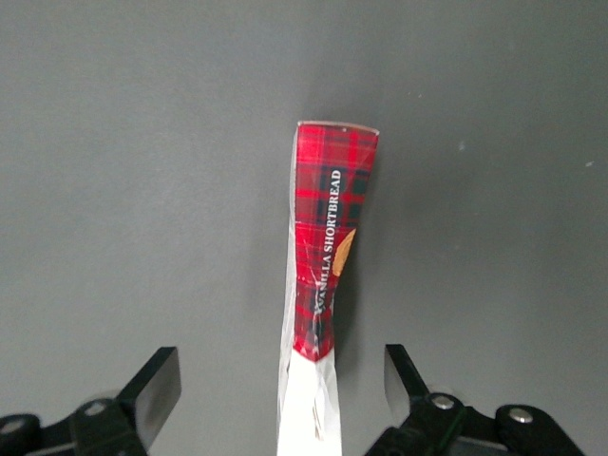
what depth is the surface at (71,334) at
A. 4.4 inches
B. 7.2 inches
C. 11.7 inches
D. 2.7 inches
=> C
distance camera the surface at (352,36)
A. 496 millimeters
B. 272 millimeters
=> B
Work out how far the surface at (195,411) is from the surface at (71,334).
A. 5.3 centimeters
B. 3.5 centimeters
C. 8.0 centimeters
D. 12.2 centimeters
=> D
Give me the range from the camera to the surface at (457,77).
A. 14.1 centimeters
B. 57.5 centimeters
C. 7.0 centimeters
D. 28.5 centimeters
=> D
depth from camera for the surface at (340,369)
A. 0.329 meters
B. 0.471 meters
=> A
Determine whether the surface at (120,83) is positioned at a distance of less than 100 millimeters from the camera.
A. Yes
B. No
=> B
